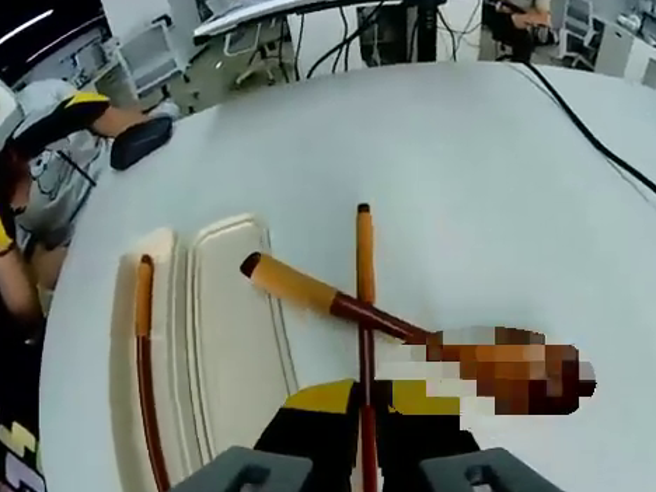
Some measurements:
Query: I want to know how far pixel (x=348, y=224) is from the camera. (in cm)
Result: 17.6
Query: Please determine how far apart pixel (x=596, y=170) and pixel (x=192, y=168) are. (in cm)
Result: 36.3
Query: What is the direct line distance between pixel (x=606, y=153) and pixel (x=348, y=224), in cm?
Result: 25.3
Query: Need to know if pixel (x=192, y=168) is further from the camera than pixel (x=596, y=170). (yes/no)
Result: yes
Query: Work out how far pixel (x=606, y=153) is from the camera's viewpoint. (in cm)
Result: 17.2
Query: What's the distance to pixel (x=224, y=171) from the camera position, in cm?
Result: 23.5
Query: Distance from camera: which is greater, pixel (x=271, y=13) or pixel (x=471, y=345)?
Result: pixel (x=271, y=13)
